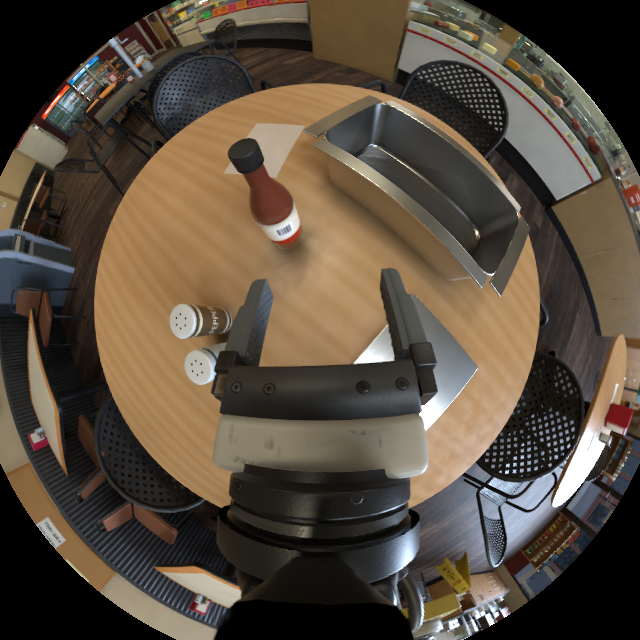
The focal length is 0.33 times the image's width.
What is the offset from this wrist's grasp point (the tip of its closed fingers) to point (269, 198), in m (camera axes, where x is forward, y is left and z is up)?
(0.041, 0.049, 0.089)

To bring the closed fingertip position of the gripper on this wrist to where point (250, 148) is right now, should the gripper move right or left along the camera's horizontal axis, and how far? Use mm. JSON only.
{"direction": "left", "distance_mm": 52}

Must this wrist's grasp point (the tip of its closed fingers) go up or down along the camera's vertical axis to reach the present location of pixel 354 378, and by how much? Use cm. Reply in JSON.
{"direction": "down", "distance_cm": 4.2}

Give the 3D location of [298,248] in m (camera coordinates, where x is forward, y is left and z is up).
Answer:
(0.294, 0.031, 0.104)

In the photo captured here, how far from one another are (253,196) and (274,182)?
0.077 feet

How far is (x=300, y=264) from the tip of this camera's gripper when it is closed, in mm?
178

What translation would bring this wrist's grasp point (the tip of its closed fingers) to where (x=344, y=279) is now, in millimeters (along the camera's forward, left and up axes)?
(163, -32, 34)

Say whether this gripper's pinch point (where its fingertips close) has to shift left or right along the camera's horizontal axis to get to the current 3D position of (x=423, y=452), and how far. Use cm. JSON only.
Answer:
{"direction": "right", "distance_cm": 2.7}

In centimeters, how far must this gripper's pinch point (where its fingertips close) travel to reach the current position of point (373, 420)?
9.0

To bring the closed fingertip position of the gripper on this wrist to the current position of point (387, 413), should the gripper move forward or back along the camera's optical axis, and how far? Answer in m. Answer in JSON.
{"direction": "back", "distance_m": 0.071}

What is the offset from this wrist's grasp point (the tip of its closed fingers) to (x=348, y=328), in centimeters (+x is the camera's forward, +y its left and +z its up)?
(16.4, -3.7, -3.5)

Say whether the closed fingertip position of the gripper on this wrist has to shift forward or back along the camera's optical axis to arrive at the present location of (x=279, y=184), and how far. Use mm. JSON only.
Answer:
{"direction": "forward", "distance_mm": 44}

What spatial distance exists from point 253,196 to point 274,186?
0.021 meters

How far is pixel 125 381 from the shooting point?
31.2 cm

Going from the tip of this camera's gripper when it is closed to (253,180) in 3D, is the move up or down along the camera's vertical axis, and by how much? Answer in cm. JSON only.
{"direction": "up", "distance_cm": 9.2}

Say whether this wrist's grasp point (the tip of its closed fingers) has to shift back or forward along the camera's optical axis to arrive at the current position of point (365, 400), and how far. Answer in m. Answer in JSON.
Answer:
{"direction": "back", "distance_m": 0.067}

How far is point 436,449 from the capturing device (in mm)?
287

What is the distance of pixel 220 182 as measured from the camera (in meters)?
0.299

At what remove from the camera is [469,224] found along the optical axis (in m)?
0.279

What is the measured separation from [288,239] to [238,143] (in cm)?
15.0
